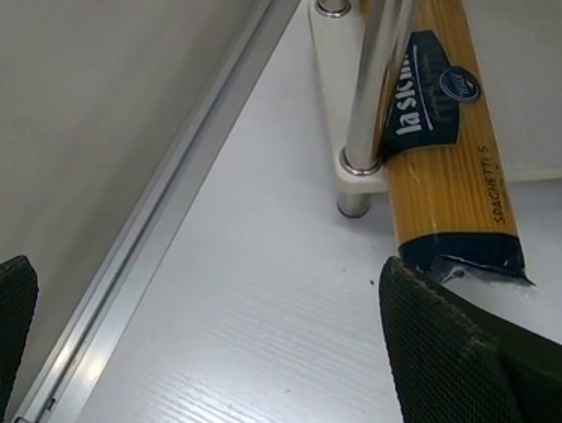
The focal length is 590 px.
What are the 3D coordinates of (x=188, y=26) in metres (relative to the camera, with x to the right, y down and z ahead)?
(-0.083, -0.165, 0.517)

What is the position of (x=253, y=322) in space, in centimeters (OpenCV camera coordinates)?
(-2.1, 8.2, 43.8)

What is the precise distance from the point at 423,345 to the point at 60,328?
394mm

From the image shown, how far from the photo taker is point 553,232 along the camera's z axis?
0.475 meters

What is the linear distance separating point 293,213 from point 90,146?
16.8 centimetres

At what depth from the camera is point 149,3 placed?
1.461 ft

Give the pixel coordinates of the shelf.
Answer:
(395,0)

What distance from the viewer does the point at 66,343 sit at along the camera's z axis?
0.430 metres

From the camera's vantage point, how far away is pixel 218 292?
1.474 feet

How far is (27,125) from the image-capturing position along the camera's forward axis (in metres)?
0.358

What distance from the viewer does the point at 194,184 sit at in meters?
0.500

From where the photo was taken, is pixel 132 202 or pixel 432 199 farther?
pixel 132 202

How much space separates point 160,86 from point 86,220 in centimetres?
13.3

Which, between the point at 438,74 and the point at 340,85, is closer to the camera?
the point at 438,74

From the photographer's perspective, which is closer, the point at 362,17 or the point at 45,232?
the point at 45,232

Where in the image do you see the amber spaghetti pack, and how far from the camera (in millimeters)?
(451, 142), 401 millimeters

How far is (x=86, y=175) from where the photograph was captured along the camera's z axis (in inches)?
17.43

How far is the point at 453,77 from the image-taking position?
16.77 inches

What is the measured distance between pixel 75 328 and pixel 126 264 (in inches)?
2.49
